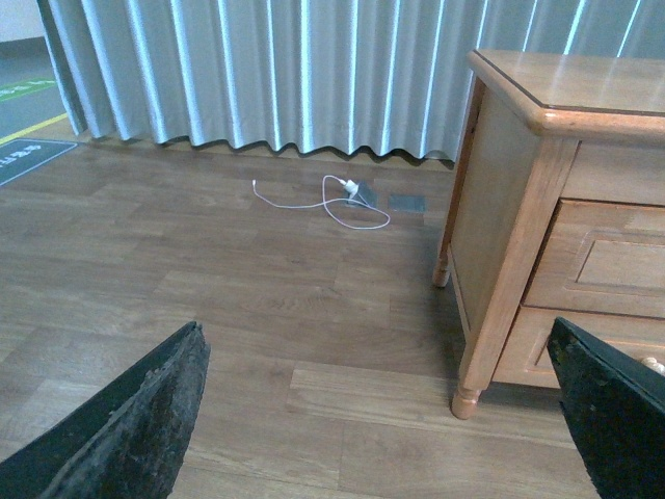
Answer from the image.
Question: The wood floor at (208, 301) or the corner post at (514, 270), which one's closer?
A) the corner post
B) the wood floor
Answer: A

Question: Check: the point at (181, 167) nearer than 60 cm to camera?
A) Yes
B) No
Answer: B

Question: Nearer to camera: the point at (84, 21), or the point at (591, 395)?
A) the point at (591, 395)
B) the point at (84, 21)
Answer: A

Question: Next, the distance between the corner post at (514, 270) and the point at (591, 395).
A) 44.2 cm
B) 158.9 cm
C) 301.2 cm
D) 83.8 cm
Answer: A

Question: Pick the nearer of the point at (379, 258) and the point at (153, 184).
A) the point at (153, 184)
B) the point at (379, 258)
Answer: B

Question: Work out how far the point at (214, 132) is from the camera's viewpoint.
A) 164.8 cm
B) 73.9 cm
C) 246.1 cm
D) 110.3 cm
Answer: A

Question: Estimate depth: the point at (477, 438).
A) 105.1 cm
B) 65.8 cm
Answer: B

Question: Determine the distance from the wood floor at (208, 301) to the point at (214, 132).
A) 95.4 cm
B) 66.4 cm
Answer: A

